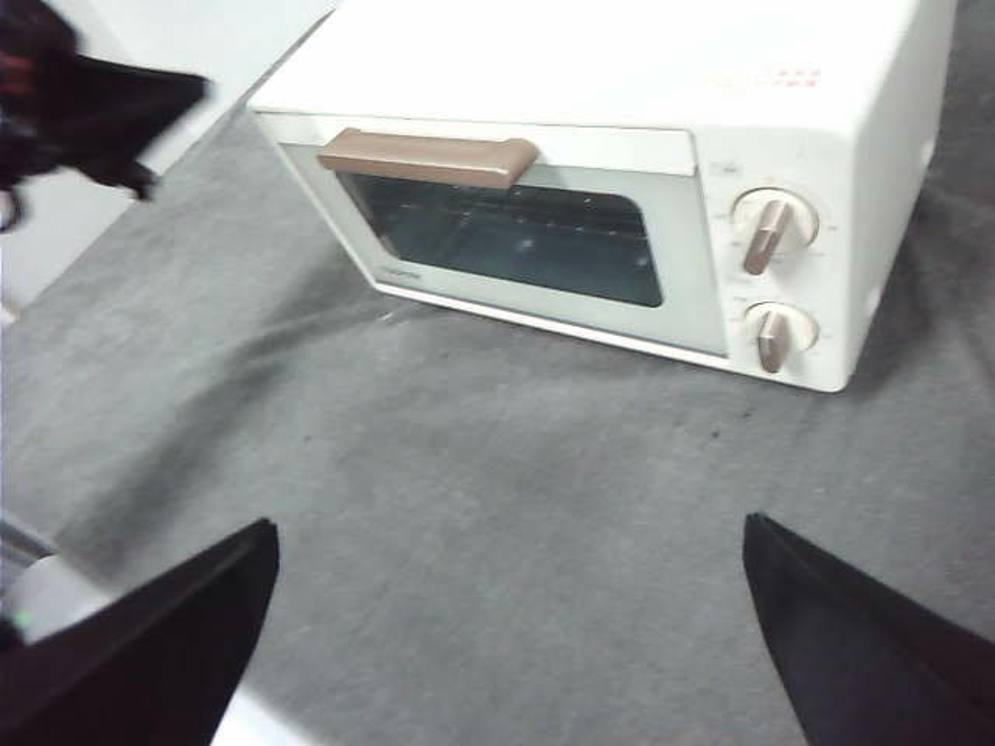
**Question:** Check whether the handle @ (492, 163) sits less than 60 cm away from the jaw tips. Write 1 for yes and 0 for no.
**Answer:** 1

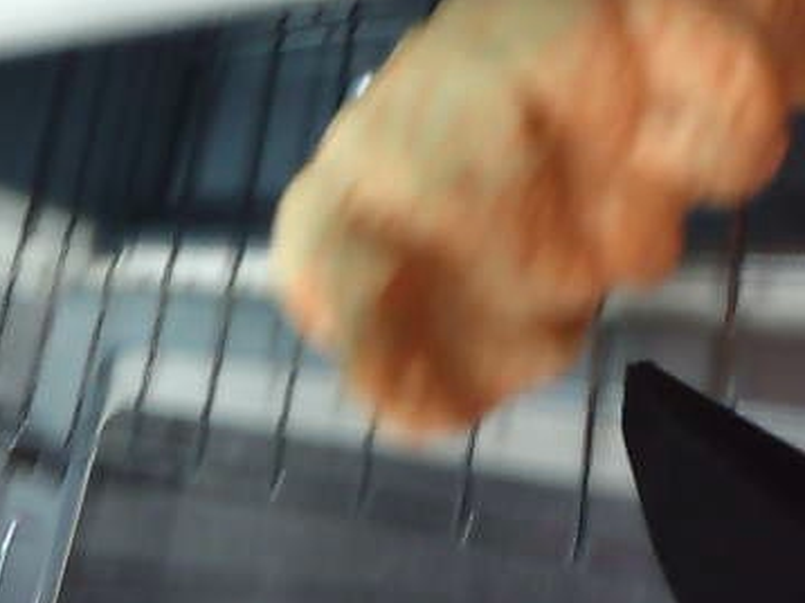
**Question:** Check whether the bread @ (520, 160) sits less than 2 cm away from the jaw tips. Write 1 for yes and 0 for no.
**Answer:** 0

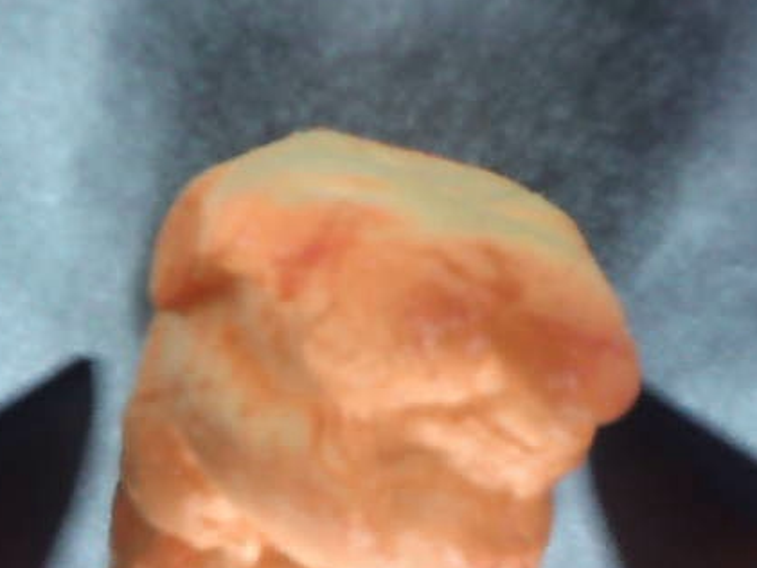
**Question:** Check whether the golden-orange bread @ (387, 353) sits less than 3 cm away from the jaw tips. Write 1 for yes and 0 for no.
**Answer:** 0

